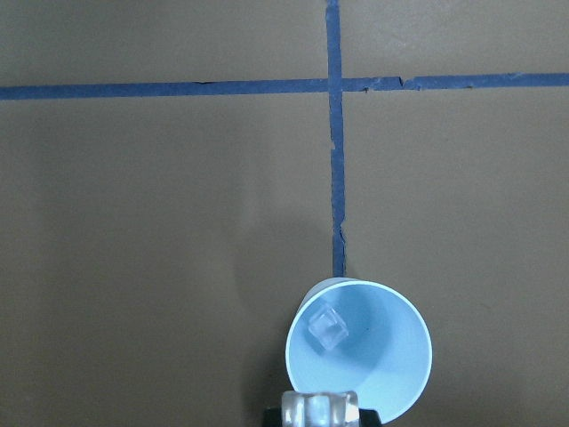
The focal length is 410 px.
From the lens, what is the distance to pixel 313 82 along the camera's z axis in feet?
0.984

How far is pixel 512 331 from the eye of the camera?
0.299 m

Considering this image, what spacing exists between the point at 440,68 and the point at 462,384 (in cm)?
23.0

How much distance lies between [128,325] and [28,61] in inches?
8.12

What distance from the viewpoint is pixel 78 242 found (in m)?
0.299

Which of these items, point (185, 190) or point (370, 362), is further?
point (185, 190)

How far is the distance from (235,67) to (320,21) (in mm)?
71

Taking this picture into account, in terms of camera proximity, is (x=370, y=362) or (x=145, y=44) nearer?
(x=370, y=362)

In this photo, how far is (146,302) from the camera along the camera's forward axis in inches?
11.77

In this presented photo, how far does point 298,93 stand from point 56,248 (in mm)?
209

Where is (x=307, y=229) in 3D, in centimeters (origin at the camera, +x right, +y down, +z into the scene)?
(1.6, 1.3, 29.9)

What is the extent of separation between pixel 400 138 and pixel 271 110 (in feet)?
0.315

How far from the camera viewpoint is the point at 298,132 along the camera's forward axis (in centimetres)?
30.0

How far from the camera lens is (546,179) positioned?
0.982 feet

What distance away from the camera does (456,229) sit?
299mm

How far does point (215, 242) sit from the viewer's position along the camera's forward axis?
0.299 metres

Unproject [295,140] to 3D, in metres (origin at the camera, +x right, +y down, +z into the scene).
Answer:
(0.007, -0.053, 0.300)

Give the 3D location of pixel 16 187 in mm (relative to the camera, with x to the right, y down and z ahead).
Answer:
(-197, -18, 299)

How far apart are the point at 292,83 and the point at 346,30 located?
0.055 m

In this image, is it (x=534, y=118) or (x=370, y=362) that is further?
(x=534, y=118)

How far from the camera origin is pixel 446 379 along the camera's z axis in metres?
0.298
